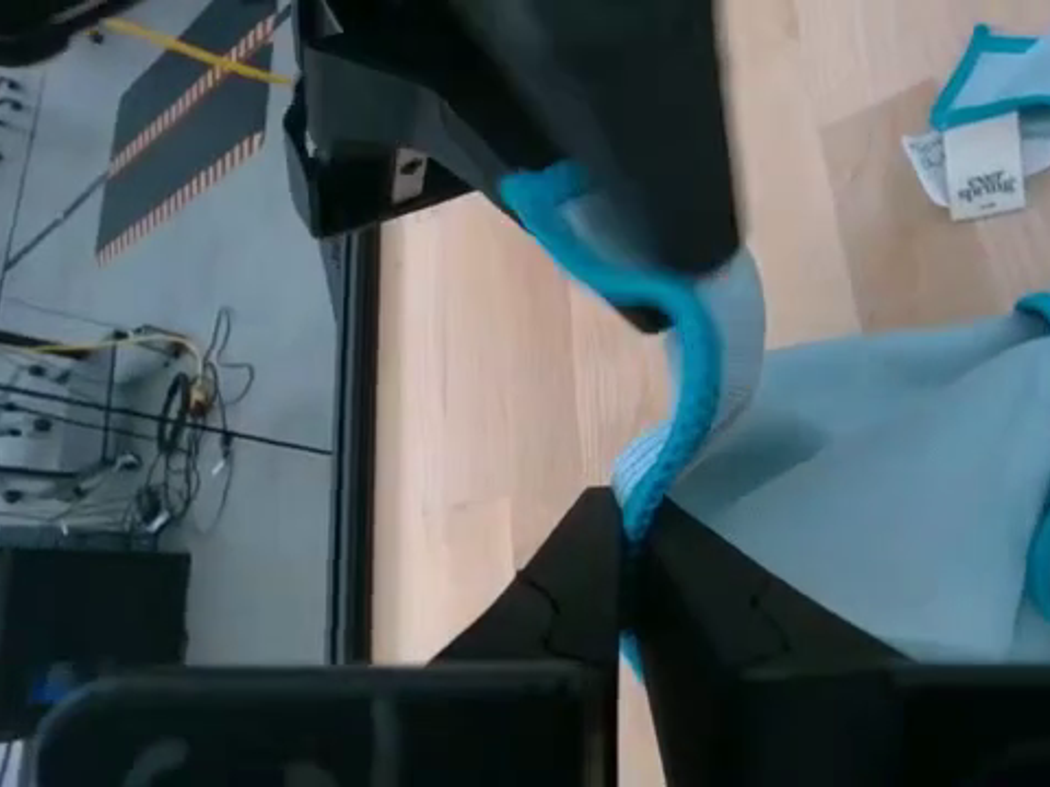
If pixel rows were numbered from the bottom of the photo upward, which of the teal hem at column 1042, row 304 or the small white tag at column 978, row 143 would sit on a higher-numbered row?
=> the small white tag
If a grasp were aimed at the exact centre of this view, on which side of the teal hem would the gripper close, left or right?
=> left
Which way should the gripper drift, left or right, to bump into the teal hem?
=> right
